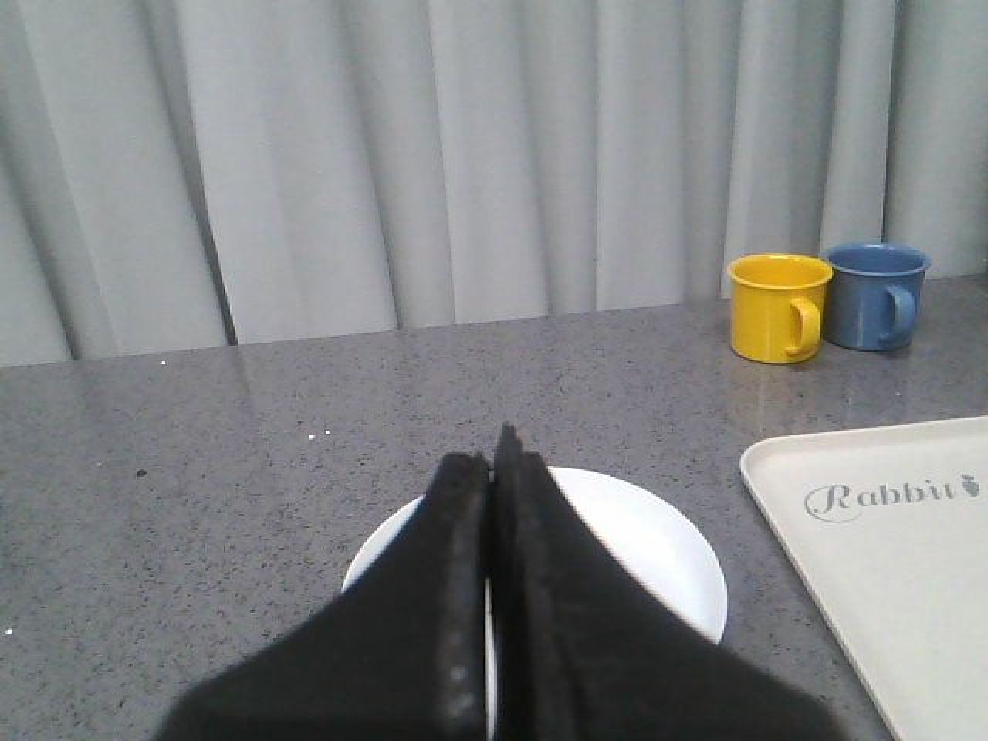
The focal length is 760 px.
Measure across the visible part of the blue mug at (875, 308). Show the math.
Actual size ≈ 9.1 cm
Opposite edges: (875, 350), (877, 243)
Size in the image = √((877 - 875)² + (350 - 243)²) = 107 px
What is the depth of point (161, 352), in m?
0.713
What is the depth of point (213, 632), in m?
0.384
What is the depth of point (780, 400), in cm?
54.8
